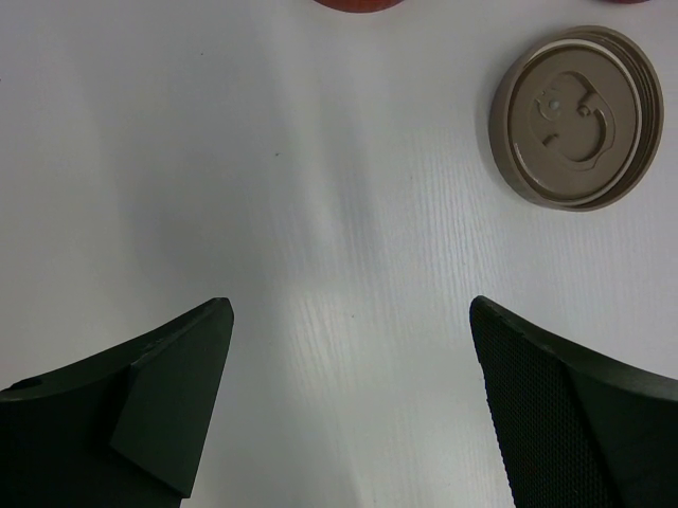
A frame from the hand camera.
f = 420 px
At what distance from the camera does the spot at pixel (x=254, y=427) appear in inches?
Depth: 11 in.
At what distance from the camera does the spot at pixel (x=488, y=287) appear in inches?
Depth: 11 in.
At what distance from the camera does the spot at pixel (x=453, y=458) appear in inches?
Depth: 12 in.
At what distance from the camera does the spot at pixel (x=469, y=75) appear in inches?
Depth: 10 in.
